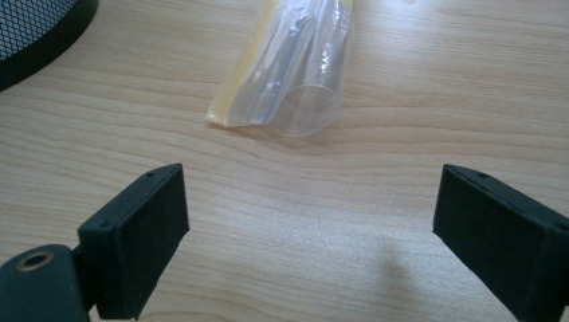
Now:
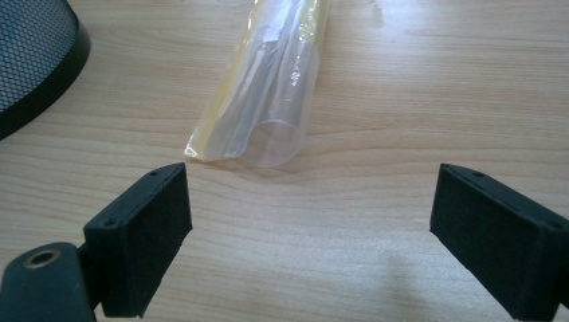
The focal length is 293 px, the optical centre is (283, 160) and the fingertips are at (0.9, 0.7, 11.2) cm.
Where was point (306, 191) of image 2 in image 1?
[335, 164]
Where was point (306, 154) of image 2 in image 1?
[335, 127]
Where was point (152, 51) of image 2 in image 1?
[167, 10]
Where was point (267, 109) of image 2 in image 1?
[304, 73]
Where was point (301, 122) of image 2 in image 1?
[339, 90]
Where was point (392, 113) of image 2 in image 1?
[425, 91]
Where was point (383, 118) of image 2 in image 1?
[415, 96]
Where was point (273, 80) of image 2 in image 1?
[308, 45]
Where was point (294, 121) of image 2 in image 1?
[333, 87]
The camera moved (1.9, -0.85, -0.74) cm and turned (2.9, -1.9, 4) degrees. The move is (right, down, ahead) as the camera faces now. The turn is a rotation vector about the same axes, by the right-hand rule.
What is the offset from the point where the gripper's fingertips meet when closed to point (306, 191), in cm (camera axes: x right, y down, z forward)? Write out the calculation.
In image 1: (335, 164)
Lens distortion: small
With the camera's turn undone = (335, 164) rotated by (-2.9, 1.9, -4) degrees = (346, 175)
Shift in x = 346 − 306 = 40 px
Pixels from centre = 346 − 283 = 63 px
Depth = (focal length × move right − pixels from centre × move ahead) / shift = (293 × 1.9 − 63 × (-0.74)) / 40 = (556.7 − (-46.62)) / 40 = 603.32 / 40 = 15.1 cm
Right of the camera = (x − centre x) × depth / focal length = (306 − 283) × 15.1 / 293 = 1.2 cm
Down from the camera = (y − centre y) × depth / focal length = (191 − 160) × 15.1 / 293 = 1.6 cm
Offset = (right, down, depth) − fingertips = (1.2, 1.6, 15.1) − (0.9, 0.7, 11.2) = (0.3, 0.9, 3.9) cm
Would the fingertips close on that exact spot? no
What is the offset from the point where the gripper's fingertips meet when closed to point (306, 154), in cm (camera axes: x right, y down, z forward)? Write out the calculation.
In image 1: (335, 127)
Lens distortion: small
With the camera's turn undone = (335, 127) rotated by (-2.9, 1.9, -4) degrees = (343, 138)
Shift in x = 343 − 306 = 37 px
Pixels from centre = 343 − 283 = 60 px
Depth = (focal length × move right − pixels from centre × move ahead) / shift = (293 × 1.9 − 60 × (-0.74)) / 37 = (556.7 − (-44.4)) / 37 = 601.1 / 37 = 16.2 cm
Right of the camera = (x − centre x) × depth / focal length = (306 − 283) × 16.2 / 293 = 1.3 cm
Down from the camera = (y − centre y) × depth / focal length = (154 − 160) × 16.2 / 293 = -0.3 cm
Offset = (right, down, depth) − fingertips = (1.3, -0.3, 16.2) − (0.9, 0.7, 11.2) = (0.4, -1.0, 5.0) cm
Would the fingertips close on that exact spot? no
